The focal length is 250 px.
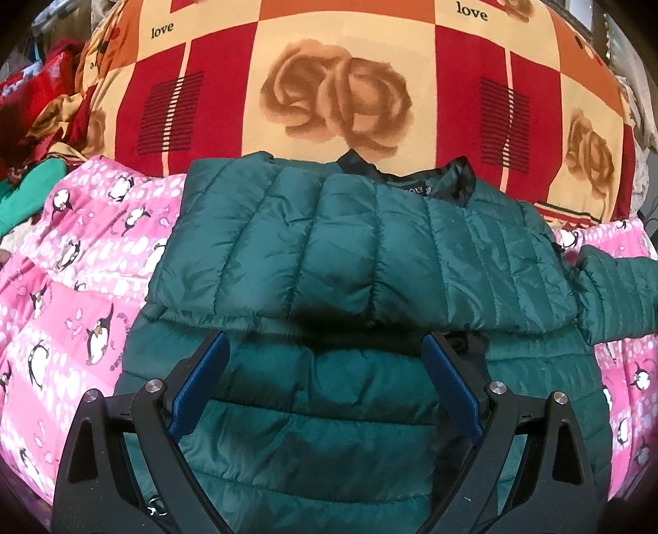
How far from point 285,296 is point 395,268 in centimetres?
7.4

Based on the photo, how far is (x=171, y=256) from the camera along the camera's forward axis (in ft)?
0.499

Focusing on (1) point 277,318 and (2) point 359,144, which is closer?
(1) point 277,318

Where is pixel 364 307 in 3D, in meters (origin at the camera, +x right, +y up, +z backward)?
(0.023, -0.022, -0.146)

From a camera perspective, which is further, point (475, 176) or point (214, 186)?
point (475, 176)

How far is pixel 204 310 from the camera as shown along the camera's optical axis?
14.3 centimetres

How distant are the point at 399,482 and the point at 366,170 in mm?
290

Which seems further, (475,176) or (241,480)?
(475,176)

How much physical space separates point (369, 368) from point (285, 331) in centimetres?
5.6

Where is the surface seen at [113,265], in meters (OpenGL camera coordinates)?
(-0.218, 0.004, -0.193)

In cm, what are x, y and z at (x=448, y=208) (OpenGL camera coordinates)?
(12.6, 6.3, -23.4)

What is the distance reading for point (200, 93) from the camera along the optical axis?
281 mm

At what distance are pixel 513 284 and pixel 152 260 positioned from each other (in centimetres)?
33.9

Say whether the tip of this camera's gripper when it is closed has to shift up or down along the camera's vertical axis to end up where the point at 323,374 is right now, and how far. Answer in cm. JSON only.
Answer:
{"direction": "down", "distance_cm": 2.5}

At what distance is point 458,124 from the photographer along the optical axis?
0.273 meters

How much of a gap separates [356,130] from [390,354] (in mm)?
271

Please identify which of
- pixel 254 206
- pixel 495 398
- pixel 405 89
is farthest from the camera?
pixel 405 89

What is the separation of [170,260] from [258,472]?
0.143 m

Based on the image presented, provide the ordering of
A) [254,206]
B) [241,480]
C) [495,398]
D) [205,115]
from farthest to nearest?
[205,115]
[254,206]
[241,480]
[495,398]

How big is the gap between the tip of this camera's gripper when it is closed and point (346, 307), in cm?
2.3

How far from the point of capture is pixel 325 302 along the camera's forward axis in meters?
0.145

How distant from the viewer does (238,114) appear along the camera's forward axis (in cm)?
28.9

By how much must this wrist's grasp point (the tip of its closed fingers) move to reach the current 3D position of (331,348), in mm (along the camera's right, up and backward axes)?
(3, -13, -17)

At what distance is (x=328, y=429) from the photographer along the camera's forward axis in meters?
0.116

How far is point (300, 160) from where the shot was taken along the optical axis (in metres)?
0.307

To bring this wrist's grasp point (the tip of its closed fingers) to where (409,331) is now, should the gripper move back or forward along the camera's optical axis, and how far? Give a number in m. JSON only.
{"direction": "forward", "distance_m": 0.020}

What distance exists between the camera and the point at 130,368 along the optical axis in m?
0.121
